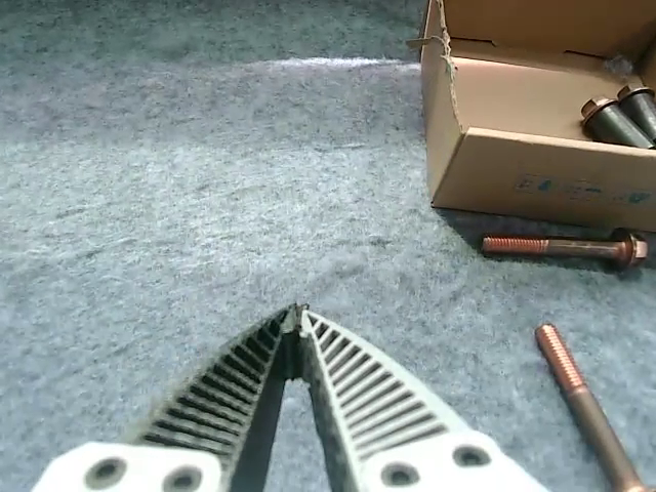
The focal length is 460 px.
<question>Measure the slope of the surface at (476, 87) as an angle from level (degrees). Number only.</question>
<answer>1</answer>
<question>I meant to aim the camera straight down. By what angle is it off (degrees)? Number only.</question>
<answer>33</answer>
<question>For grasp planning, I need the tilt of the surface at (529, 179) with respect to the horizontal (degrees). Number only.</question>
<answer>88</answer>
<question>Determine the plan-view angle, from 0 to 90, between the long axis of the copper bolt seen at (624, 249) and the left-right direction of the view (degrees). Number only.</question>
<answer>1</answer>
